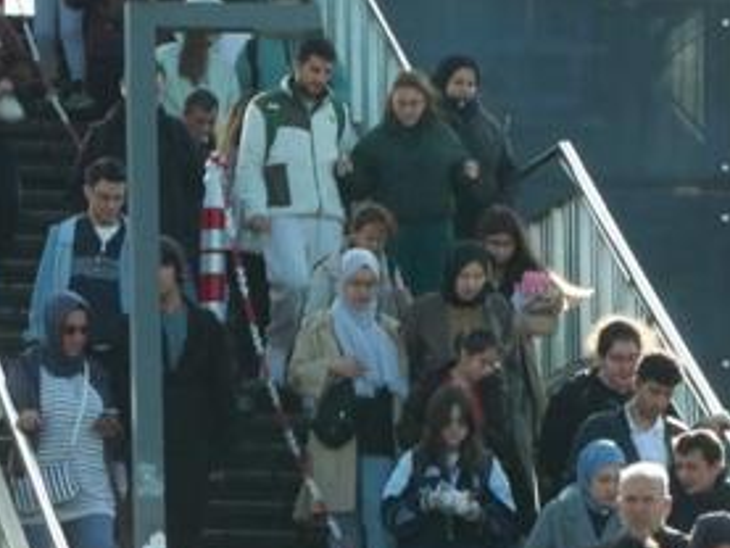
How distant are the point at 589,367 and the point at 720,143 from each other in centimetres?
770

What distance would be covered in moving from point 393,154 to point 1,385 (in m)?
3.16

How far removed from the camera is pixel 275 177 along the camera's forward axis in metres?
21.4

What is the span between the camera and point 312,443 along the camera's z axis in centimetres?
1975

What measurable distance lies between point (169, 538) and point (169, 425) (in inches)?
15.4

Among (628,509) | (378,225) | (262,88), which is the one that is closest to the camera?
(628,509)

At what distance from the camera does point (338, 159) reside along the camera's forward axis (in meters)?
21.5

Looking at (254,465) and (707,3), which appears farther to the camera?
(707,3)

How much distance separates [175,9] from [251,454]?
4549 mm

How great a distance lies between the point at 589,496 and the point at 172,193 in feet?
11.7

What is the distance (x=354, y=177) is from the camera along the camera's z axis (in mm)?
21209

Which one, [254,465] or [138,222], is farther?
[254,465]

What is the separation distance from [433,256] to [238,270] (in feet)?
2.86

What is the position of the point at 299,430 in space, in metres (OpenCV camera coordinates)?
(-0.25, 0.59, 21.15)

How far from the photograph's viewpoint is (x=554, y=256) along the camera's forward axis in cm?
2338

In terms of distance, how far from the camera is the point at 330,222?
21.5 meters

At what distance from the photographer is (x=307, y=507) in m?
20.0

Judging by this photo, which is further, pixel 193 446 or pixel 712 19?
pixel 712 19

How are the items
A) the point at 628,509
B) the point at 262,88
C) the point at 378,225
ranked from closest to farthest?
1. the point at 628,509
2. the point at 378,225
3. the point at 262,88

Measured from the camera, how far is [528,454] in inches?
782

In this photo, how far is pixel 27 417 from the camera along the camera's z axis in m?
18.5

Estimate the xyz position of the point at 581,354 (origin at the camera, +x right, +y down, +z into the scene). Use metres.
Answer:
(0.86, 0.32, 22.23)

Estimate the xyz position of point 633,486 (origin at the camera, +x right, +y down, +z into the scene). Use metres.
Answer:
(0.82, 0.64, 16.98)
